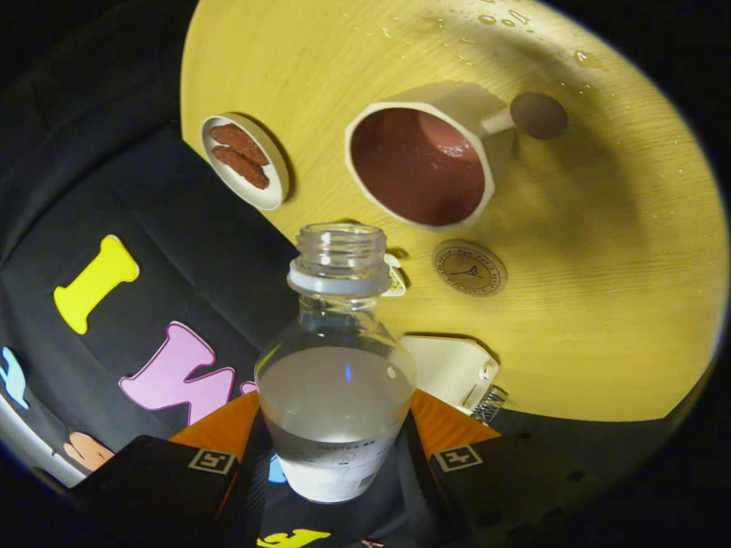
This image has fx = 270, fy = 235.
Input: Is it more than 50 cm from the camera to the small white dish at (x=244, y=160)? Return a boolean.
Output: False
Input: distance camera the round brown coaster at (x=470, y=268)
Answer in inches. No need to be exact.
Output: 12 in
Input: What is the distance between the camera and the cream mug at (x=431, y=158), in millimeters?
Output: 197 mm
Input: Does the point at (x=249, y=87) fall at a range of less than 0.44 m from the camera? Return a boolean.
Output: True
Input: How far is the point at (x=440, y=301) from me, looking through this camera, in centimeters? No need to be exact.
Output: 42 cm
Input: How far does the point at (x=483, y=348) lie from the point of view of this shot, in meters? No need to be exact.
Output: 0.43 m
